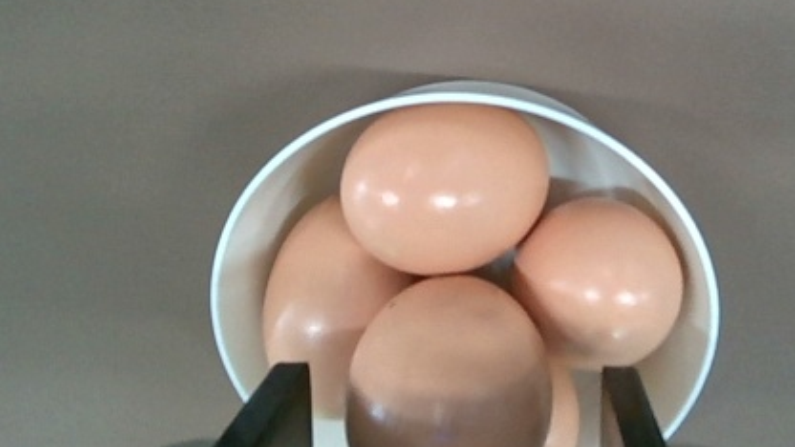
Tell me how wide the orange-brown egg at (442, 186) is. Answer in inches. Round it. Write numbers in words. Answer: Two inches
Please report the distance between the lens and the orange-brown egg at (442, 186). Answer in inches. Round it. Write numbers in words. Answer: Six inches
